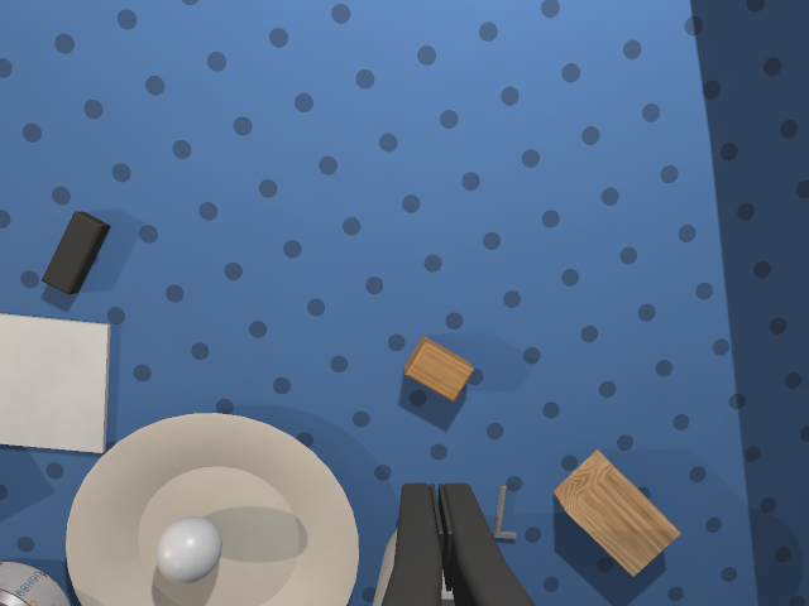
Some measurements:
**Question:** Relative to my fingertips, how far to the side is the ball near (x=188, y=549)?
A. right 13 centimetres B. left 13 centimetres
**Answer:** B. left 13 centimetres

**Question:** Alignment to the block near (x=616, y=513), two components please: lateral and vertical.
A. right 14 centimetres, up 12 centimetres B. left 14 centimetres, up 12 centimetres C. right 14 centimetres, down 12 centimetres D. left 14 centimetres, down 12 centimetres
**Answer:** C. right 14 centimetres, down 12 centimetres

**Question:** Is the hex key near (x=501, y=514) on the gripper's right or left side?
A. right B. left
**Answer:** A. right

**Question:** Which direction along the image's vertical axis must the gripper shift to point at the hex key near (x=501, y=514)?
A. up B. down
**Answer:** B. down

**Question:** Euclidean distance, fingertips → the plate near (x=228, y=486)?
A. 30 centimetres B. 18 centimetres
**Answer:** A. 30 centimetres

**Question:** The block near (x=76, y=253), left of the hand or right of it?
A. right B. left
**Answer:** B. left

